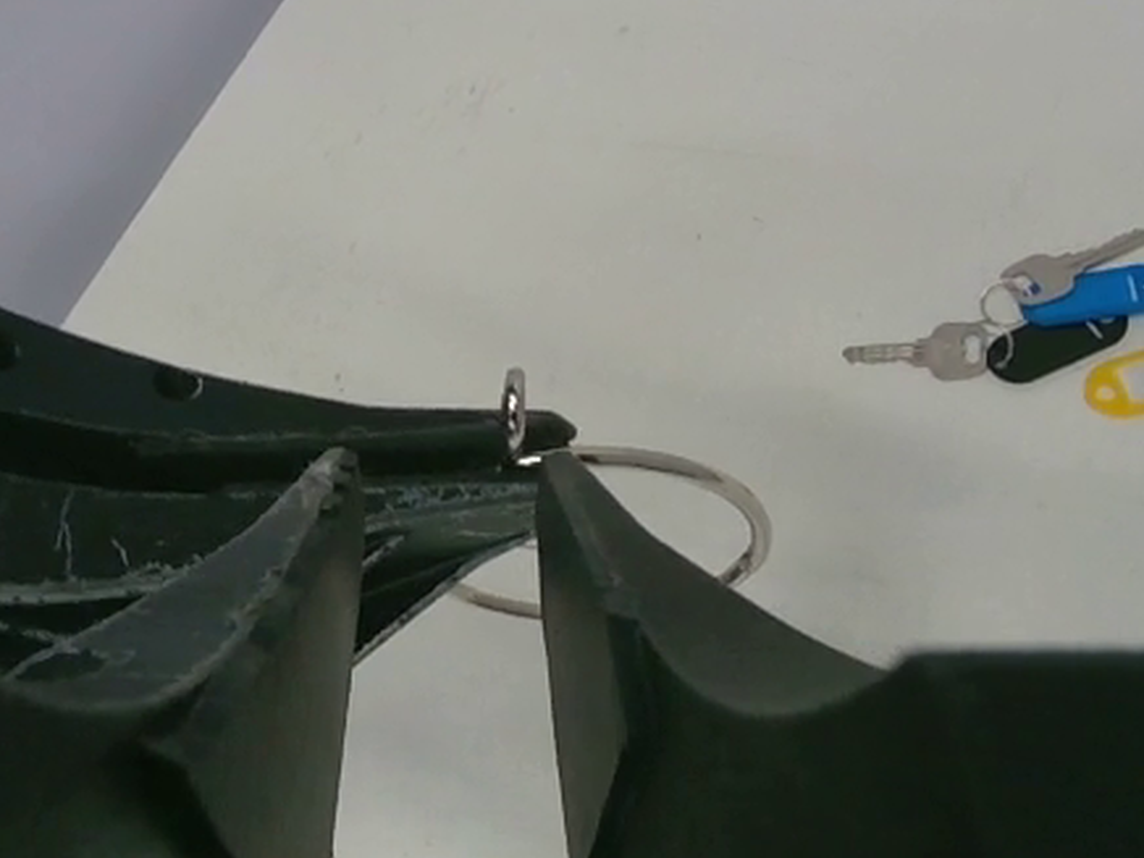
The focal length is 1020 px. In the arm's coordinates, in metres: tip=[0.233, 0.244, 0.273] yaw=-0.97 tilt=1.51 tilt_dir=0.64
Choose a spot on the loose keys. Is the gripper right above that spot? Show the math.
Loose keys: pixel (1074, 326)
Going straight down, the gripper lands at: (860, 806)
Offset right in the image ~ 0.111 m
Offset up in the image ~ 0.151 m
Image right, in the arm's axes = (cos(yaw), sin(yaw)) = (cos(-0.97), sin(-0.97)) = (0.565, -0.825)
Image up, in the arm's axes = (-sin(yaw), cos(yaw)) = (0.825, 0.565)
Move = offset right * image right + offset up * image up = 0.111 * (0.565, -0.825) + 0.151 * (0.825, 0.565) = (0.187, -0.006) m
Target = tip + move = (0.233, 0.244) + (0.187, -0.006) = (0.420, 0.238) m
Length of the move = sqrt(0.187**2 + (-0.006)**2) = 0.187 m
Lined up (within 0.02 m)? 0.187 >= 0.02, so no
